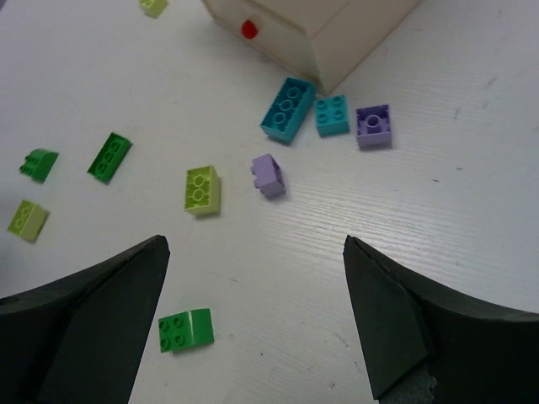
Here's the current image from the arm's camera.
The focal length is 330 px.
If I wanted my jaws lined up with the small lime brick at [27, 223], how far would I slide sideways? Tell me briefly. Roughly 31.5 cm to the left.
Should the hand be moved left or right to match up with the small teal brick at [285, 117]? Tell me briefly. Right, no doubt.
Tell me how far the end effector's fingertips are from the lilac brick at [268, 181]. Tell me briefly. About 17.0 cm from the lilac brick at [268, 181].
Tell me the along-axis distance from the gripper's tips to the small teal brick at [285, 117]. Tell me briefly. About 20.7 cm along the axis.
How much further along its pointing direction must the tool tip go to reach the level of the small lime brick at [27, 223]? Tell me briefly. 17.1 cm.
